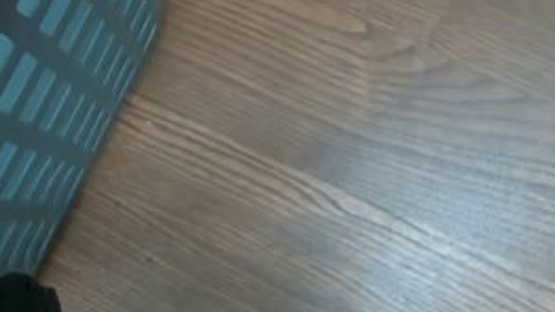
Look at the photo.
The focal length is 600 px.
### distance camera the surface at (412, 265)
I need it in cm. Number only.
41.6

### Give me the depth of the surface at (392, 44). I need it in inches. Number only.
17.3

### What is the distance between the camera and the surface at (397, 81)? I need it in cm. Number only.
43.5

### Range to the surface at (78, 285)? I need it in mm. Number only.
426

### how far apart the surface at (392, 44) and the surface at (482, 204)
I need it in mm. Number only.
134

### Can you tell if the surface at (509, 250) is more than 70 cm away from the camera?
no

